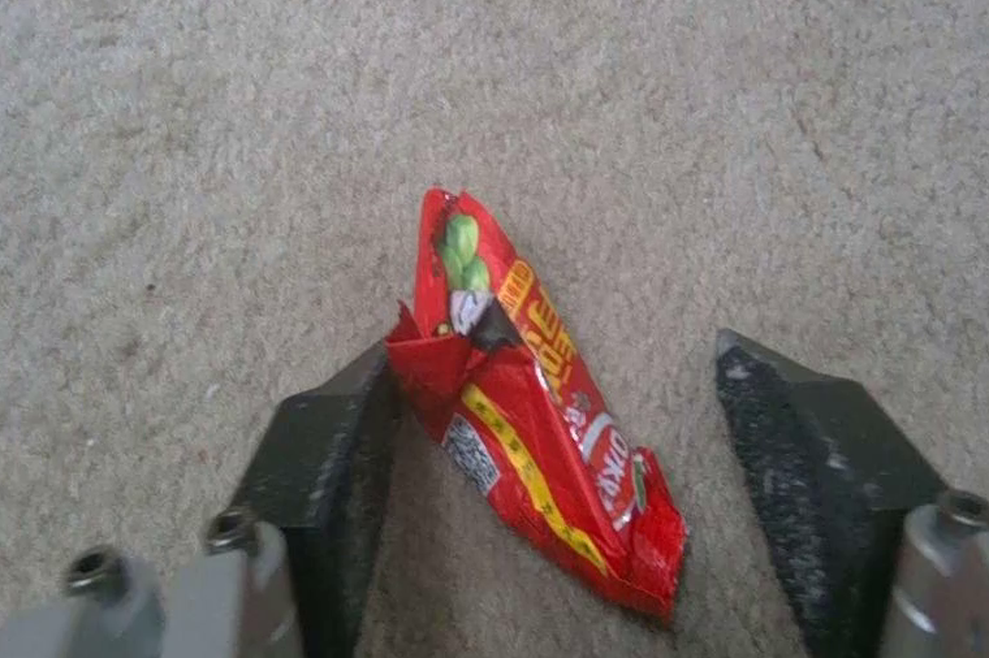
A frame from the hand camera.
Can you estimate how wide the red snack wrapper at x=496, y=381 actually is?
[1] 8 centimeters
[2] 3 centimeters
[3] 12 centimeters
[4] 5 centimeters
2
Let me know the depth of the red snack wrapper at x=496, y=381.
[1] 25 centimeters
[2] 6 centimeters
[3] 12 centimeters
3
